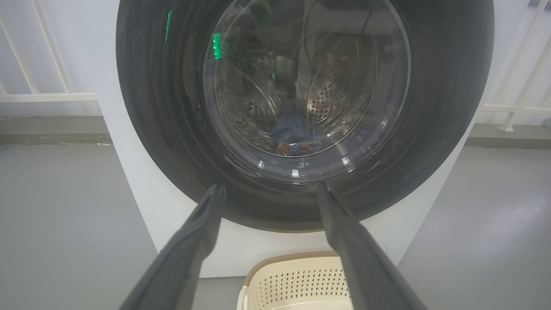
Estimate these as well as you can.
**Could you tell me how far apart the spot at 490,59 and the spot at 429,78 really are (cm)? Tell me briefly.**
Close to 7.7 cm.

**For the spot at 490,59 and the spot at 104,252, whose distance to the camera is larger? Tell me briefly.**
The farther one is the spot at 104,252.

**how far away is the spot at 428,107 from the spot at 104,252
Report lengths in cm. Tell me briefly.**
Roughly 79.7 cm in a straight line.

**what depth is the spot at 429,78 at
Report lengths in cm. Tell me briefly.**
It's about 31.0 cm away.

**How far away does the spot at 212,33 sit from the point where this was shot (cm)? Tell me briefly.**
Roughly 29.1 cm.

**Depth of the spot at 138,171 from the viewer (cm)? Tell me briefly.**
Roughly 38.8 cm from the viewpoint.

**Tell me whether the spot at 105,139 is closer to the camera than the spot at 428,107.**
No.

